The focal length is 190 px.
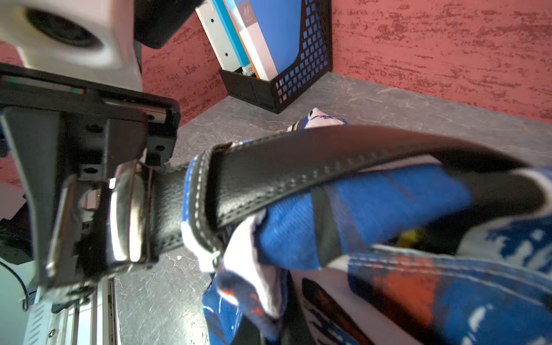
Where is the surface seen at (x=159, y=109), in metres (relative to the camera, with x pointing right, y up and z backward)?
(-0.085, 0.041, -0.144)

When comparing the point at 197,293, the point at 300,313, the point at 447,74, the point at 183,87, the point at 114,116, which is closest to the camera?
the point at 300,313

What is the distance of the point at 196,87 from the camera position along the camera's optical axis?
654 mm

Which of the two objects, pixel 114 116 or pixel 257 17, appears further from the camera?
pixel 257 17

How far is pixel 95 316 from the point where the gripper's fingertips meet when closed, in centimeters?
40.1

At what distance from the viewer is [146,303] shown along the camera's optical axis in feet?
1.016

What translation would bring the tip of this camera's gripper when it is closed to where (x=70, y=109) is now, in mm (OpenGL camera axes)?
(-111, 81, -10)

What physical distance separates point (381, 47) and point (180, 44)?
1.819ft

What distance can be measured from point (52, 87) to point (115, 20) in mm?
74

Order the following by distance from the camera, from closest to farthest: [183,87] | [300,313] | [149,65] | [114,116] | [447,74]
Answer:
[300,313] → [114,116] → [447,74] → [149,65] → [183,87]

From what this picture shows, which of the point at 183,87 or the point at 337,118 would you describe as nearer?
the point at 337,118

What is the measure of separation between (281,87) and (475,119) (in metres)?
0.405

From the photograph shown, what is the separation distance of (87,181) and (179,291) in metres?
0.273

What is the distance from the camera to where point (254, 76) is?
1.802 ft

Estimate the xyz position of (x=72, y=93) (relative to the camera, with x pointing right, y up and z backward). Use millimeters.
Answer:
(-114, 40, -110)

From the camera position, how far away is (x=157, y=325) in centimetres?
28.6

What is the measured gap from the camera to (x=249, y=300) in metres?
0.060

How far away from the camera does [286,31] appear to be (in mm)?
481

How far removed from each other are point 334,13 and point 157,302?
719 millimetres

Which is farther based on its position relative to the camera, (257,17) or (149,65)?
(149,65)

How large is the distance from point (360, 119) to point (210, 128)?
42.2 centimetres

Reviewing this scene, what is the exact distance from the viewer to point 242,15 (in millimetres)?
427

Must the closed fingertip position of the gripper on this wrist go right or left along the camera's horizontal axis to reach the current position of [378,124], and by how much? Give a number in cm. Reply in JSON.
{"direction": "right", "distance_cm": 23.2}

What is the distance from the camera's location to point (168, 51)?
0.567 m

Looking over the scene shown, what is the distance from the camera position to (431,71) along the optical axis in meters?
0.421

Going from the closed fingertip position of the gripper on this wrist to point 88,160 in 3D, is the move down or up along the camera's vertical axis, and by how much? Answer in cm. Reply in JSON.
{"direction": "up", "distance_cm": 5.5}

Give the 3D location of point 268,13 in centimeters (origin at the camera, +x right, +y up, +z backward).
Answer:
(-1.0, 33.7, -45.0)
